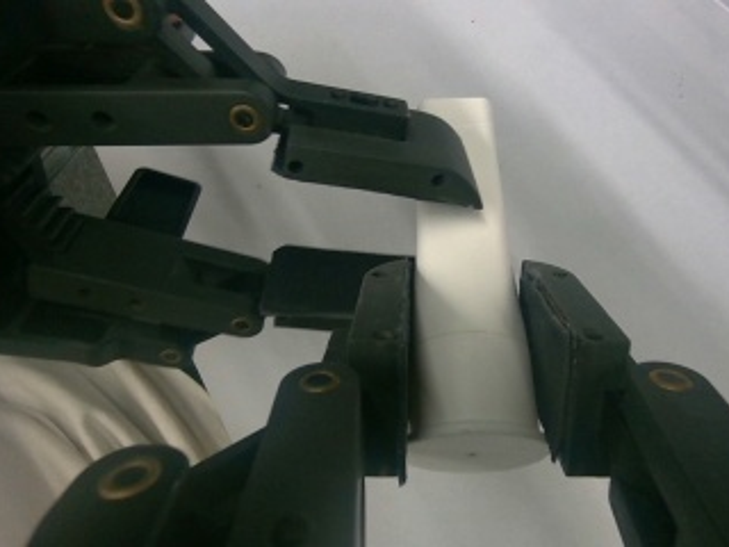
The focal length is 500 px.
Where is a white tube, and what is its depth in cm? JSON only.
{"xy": [477, 434], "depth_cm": 7.1}
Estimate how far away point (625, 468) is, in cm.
6.5
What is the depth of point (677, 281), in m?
0.155
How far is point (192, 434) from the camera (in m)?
0.250
